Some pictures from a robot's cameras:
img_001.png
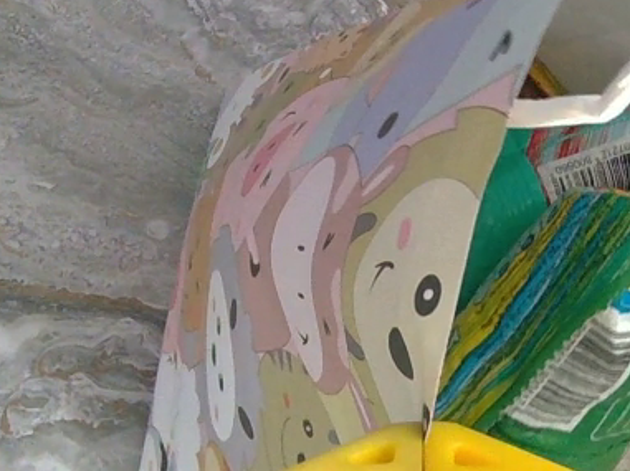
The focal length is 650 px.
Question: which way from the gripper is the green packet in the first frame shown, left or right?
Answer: right

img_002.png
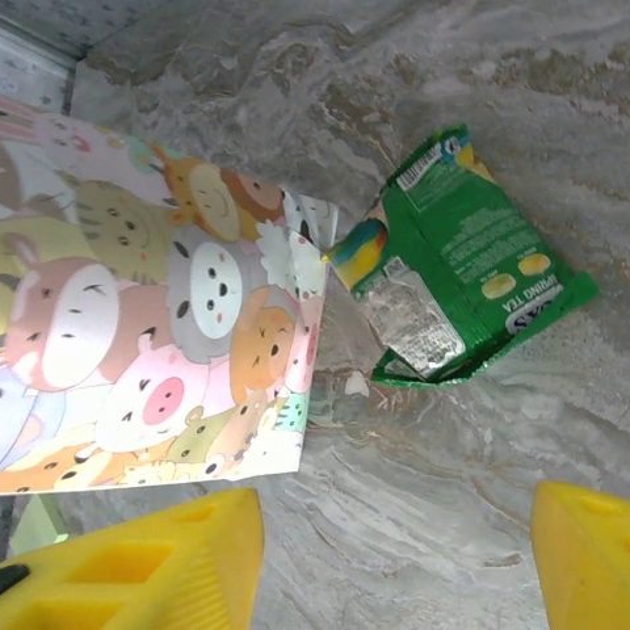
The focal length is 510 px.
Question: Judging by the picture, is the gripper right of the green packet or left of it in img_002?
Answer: left

